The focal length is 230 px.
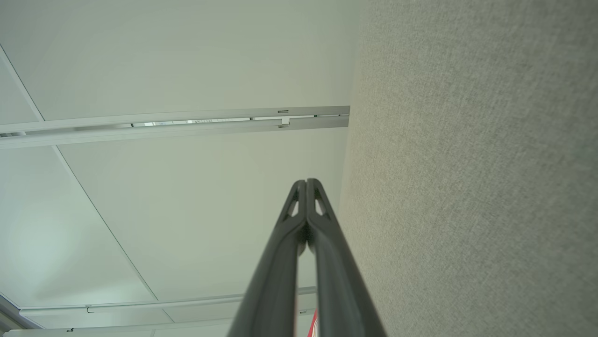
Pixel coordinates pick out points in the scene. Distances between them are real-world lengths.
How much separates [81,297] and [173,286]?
19.03 inches

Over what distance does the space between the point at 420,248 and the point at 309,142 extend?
2.073ft

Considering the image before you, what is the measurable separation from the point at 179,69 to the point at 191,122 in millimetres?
162

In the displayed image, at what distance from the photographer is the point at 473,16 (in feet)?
0.48

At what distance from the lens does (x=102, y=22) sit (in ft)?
1.95

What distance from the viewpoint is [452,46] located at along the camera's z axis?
0.17 meters

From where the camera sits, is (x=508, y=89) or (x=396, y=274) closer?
(x=508, y=89)

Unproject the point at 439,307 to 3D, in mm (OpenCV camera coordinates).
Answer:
(121, 120, 192)

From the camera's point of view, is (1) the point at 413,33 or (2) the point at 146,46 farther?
(2) the point at 146,46

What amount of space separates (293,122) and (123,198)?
71.2 cm

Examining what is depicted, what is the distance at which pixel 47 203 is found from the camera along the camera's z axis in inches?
32.95

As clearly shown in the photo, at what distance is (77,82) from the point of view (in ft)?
2.17

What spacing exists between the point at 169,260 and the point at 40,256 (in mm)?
555

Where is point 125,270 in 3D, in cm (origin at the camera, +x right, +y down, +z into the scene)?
(-81.0, 48.5, 106.0)

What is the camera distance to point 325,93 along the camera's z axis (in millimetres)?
741

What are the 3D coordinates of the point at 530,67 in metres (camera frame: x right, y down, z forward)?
(0.121, -0.052, 0.114)

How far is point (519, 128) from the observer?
0.401 ft

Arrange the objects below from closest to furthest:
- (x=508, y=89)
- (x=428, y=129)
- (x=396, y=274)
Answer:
(x=508, y=89) → (x=428, y=129) → (x=396, y=274)

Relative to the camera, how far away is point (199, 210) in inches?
36.83

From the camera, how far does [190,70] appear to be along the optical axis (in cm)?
67.5

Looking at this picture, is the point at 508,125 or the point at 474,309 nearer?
the point at 508,125

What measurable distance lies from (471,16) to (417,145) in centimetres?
10.3

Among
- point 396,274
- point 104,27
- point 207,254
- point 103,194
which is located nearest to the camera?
point 396,274
